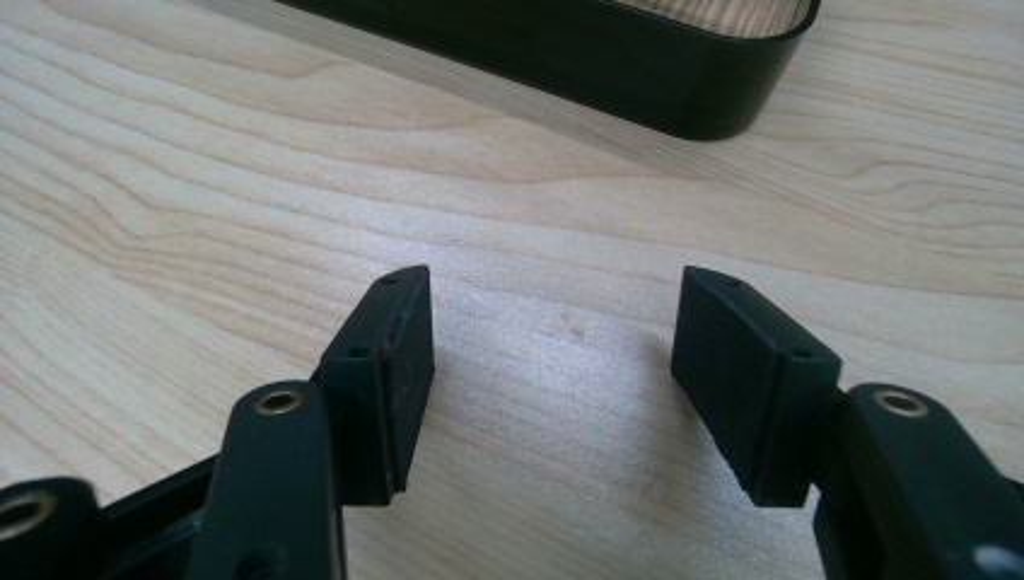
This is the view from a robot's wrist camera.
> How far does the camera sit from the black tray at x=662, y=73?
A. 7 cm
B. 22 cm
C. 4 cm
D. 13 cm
D
